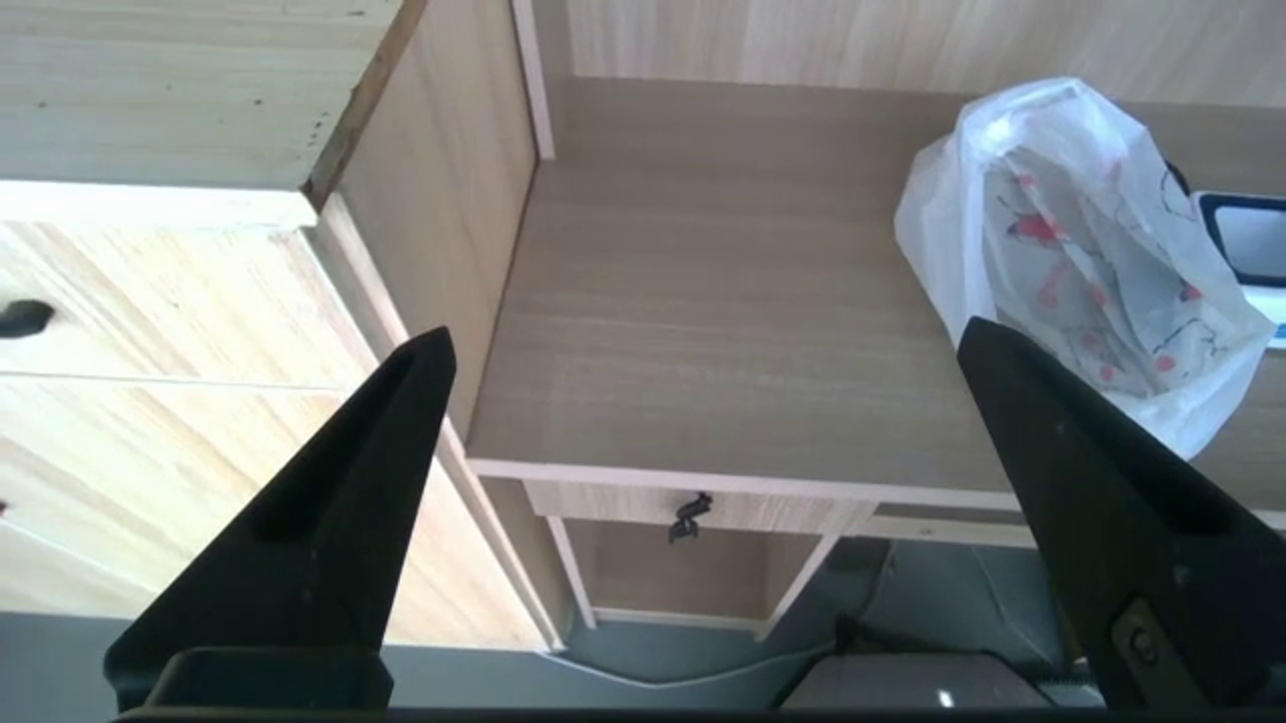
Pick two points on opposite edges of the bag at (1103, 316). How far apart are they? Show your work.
Real size ≈ 28.7 cm
Opposite edges: (962, 107), (1196, 453)
Size in the image = √((1196 − 962)² + (453 − 107)²) = 418 px
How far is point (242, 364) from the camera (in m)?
0.359
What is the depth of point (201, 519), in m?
0.584
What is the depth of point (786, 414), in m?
0.488
